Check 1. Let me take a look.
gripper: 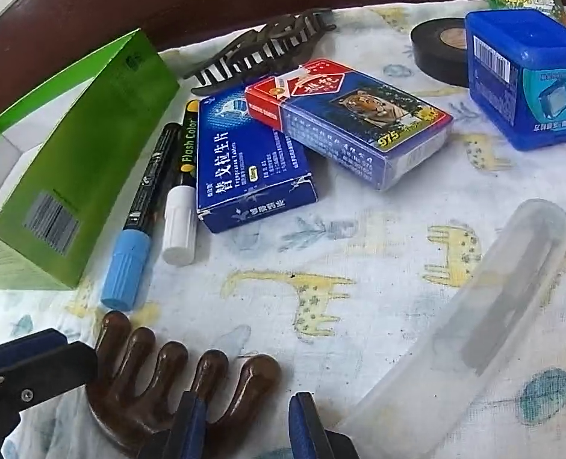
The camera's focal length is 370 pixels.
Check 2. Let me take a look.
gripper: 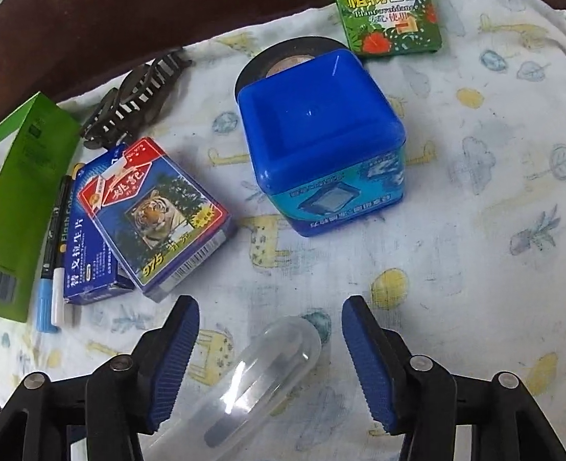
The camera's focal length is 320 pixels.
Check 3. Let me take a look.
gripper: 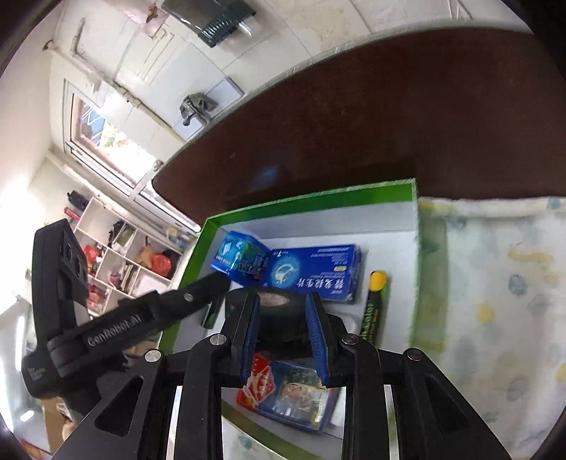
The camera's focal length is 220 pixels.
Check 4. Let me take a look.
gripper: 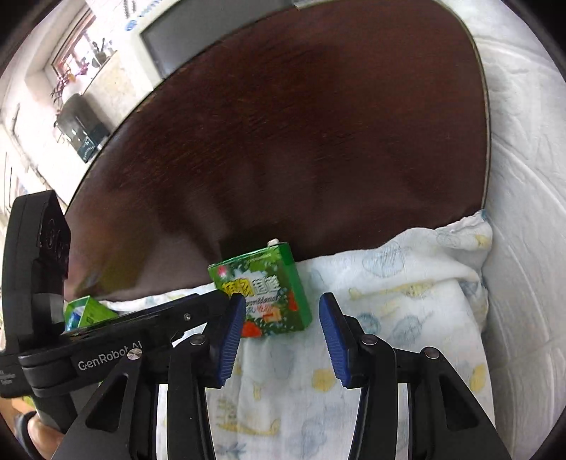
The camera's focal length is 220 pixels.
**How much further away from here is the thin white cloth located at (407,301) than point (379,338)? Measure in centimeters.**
5.0 cm

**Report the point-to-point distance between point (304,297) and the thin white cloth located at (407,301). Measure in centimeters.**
7.4 cm

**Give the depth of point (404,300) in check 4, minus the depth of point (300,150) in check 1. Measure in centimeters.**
-4.3 cm

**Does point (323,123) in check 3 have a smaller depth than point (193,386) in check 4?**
No

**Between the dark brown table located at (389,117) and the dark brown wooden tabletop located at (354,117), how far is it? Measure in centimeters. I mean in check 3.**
3.1 cm

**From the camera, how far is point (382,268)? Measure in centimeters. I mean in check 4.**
14.7 cm

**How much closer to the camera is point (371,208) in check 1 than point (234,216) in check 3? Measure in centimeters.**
11.7 cm

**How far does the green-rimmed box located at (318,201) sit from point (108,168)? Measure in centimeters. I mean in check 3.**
214.9 cm

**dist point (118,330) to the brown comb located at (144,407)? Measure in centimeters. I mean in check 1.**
3.9 cm

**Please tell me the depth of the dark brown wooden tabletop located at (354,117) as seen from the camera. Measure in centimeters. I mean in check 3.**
16.0 cm

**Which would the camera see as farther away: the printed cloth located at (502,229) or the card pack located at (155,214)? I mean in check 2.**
The card pack

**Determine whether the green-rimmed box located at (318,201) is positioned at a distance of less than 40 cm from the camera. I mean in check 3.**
Yes

